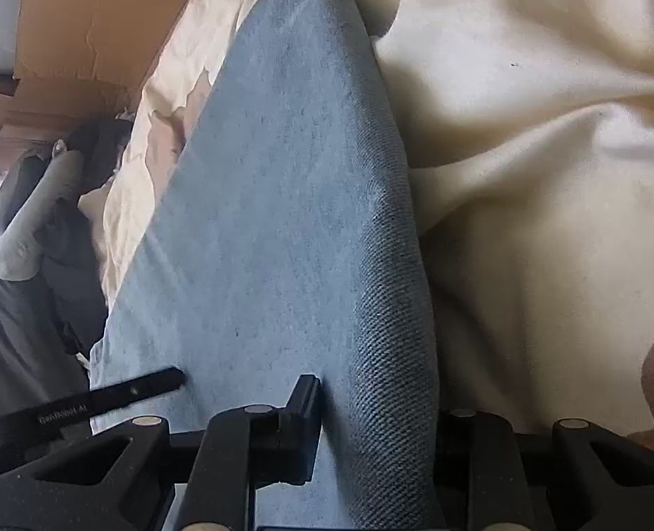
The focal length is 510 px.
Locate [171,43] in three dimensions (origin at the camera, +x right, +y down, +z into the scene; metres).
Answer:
(-0.169, -0.237, 0.510)

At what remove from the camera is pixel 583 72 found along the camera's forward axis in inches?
4.01

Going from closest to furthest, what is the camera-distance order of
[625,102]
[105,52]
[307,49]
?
[625,102] → [307,49] → [105,52]

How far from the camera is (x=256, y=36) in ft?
0.741

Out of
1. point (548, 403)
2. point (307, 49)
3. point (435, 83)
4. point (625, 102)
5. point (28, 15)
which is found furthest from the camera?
point (28, 15)

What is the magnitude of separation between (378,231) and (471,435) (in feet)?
0.189

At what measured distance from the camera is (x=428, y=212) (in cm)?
16.3

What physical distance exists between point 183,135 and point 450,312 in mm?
347

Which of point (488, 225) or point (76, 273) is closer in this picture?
point (488, 225)

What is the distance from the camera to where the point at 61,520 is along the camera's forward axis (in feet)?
0.184

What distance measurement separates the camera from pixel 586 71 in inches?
3.98

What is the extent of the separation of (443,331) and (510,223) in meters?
0.040

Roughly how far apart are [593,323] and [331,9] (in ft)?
0.464

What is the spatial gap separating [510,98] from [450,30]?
2.9 centimetres

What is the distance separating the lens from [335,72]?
0.168 meters

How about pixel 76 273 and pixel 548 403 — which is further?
pixel 76 273

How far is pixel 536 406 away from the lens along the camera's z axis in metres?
0.130

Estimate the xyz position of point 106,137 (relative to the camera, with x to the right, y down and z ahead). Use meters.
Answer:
(-0.353, -0.204, 0.768)

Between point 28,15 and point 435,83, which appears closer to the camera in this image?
point 435,83

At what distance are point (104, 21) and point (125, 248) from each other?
31.5 centimetres

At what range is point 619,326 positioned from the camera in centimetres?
10.9

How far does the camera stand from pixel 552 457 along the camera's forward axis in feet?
0.265

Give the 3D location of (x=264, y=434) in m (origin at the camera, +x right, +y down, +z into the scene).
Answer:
(-0.012, 0.031, 0.092)
